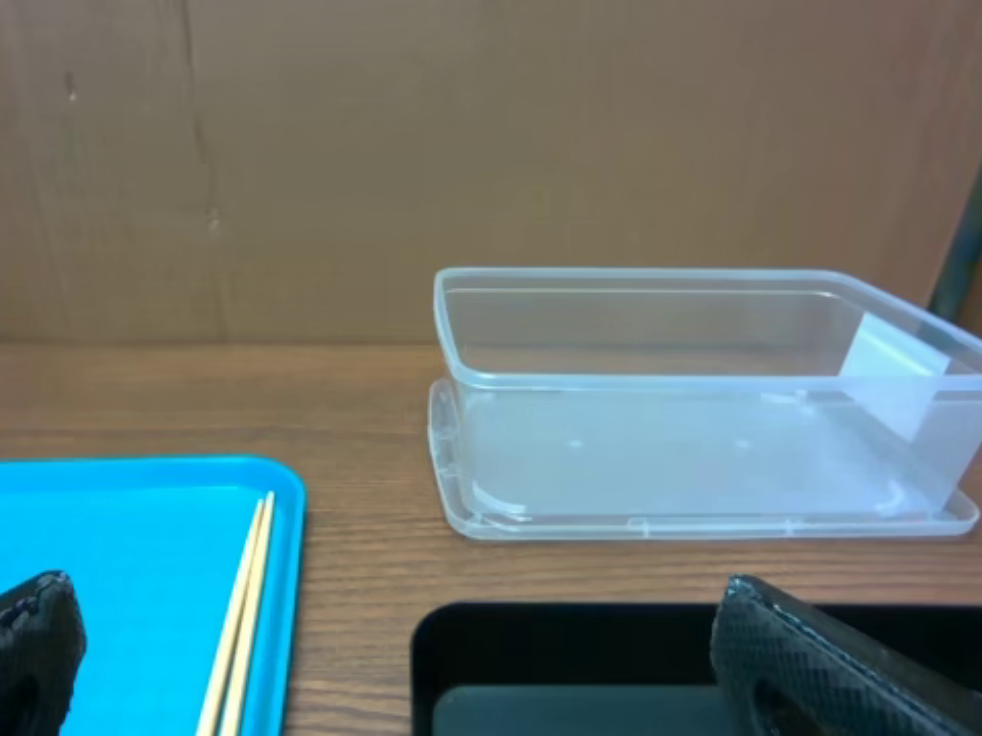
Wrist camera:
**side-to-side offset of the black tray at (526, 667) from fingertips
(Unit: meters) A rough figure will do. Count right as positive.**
0.06

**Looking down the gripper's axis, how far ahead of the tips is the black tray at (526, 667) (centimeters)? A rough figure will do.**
14

